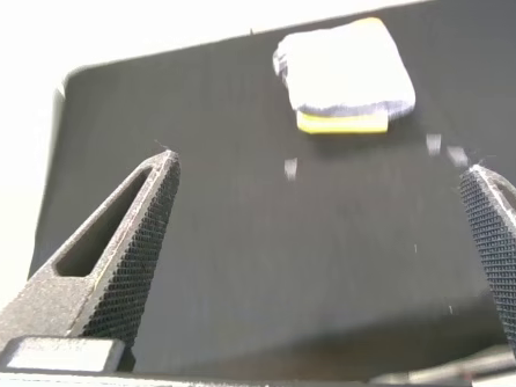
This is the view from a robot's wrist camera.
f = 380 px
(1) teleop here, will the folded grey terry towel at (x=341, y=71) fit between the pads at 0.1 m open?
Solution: No
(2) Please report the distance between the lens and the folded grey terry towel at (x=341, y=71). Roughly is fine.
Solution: 57 cm
